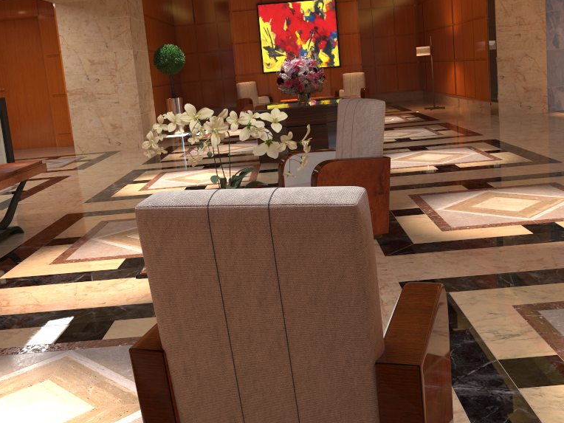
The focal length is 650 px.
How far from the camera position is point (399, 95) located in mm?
18791

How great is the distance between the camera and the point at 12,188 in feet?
27.8

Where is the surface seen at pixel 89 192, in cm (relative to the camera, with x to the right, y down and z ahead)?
(-224, -23, 765)

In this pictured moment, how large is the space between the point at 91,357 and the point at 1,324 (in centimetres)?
84

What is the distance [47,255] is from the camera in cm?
494

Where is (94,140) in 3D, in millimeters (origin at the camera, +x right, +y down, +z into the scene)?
(-3487, -1324, 12192)

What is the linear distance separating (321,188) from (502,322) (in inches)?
75.6

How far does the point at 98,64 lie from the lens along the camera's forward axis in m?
11.9

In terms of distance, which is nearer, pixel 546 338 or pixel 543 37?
pixel 546 338

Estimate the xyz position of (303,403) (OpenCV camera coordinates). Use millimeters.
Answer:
(50, 450, 1568)

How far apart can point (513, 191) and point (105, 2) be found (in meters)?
8.70

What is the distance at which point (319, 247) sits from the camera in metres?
1.40

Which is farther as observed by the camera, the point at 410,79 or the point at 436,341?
the point at 410,79

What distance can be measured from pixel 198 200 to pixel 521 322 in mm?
2051

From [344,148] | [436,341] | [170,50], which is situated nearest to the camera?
[436,341]

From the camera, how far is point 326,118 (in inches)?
323

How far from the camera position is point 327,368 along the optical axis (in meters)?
1.51

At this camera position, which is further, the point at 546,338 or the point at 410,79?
the point at 410,79

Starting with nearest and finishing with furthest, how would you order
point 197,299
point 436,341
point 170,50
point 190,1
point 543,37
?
point 197,299, point 436,341, point 543,37, point 170,50, point 190,1

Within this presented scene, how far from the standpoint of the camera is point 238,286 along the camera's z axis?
1.51m

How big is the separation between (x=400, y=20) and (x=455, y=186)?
13356mm

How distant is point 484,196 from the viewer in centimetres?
557

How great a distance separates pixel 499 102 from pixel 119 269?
9.42 meters
